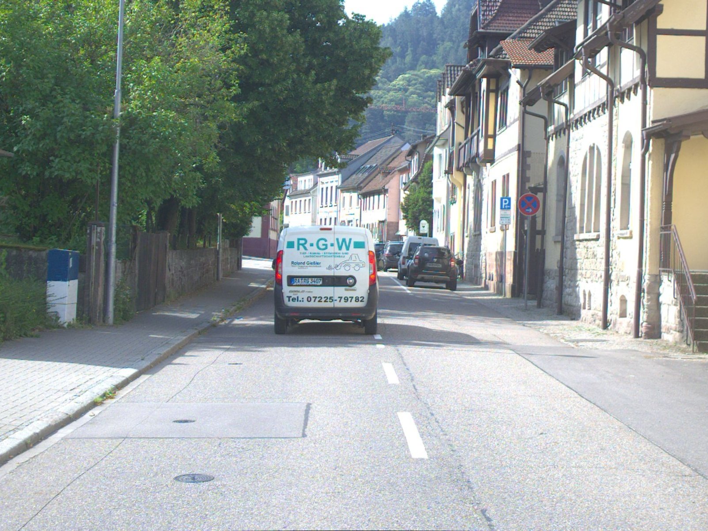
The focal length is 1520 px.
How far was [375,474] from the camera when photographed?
10191 millimetres

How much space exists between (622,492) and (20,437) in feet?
15.0

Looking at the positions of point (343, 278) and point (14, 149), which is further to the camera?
point (343, 278)

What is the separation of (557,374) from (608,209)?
14.5 meters

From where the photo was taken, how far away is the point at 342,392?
15.9 m

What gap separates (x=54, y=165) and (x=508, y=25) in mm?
33378

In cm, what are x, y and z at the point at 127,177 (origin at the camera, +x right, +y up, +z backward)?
(-370, 144, -2475)

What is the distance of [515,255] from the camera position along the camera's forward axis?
5167 centimetres

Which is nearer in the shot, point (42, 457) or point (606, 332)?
point (42, 457)

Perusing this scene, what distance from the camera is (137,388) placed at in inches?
636

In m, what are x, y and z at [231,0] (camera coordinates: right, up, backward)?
(-2.89, 6.20, -35.67)

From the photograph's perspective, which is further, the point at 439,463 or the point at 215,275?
the point at 215,275

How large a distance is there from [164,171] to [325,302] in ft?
11.3

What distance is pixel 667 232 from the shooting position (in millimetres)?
26927

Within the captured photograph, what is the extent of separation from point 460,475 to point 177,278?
2414 centimetres

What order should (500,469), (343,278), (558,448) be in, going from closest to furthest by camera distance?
(500,469)
(558,448)
(343,278)

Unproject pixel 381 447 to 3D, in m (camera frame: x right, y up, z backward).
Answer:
(0.21, -1.38, -11.55)

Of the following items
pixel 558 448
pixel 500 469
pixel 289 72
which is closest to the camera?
pixel 500 469

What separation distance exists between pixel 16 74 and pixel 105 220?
8.87ft

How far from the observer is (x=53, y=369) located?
55.0ft

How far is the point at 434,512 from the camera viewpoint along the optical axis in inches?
348

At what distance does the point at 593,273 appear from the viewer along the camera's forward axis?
34826 mm

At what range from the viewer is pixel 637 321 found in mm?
29090
